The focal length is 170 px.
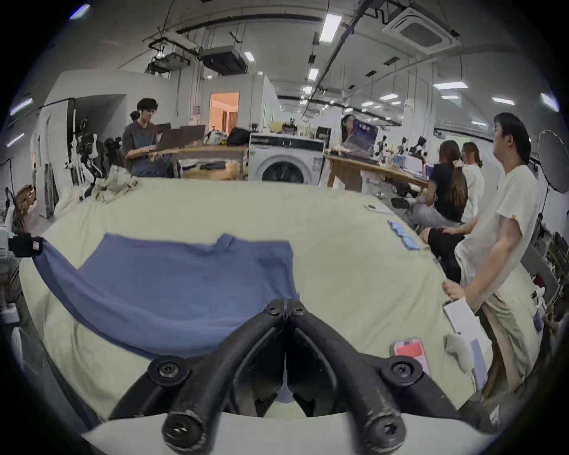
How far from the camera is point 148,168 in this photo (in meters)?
1.21

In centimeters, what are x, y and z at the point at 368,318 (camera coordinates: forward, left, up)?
(28.1, -16.9, -18.3)

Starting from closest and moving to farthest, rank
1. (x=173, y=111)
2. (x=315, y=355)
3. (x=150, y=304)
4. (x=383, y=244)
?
(x=315, y=355), (x=150, y=304), (x=383, y=244), (x=173, y=111)

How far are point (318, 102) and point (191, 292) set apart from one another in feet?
27.39

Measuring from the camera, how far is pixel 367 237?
1.787ft

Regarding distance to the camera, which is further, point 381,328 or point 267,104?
point 267,104

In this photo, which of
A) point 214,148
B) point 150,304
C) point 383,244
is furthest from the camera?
point 214,148

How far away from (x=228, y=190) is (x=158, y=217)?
0.38 meters

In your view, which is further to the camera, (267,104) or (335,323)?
(267,104)

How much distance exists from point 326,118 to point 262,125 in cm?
303.4

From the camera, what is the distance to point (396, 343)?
22.5 centimetres

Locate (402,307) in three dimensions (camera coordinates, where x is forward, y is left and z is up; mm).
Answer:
(301, -275, -185)

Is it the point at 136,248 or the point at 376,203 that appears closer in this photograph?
the point at 136,248

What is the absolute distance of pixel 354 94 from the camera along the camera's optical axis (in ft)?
18.34

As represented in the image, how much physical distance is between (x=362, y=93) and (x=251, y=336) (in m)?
8.84

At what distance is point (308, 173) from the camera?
4.273 ft

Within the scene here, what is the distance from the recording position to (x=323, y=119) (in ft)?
21.04

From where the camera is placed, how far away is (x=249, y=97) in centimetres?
462.2

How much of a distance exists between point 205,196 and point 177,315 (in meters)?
0.58

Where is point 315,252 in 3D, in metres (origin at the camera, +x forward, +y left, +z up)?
(0.445, -0.083, -0.067)

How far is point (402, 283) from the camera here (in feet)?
1.20

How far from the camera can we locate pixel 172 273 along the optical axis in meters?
0.32

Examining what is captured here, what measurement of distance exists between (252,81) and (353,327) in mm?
6711
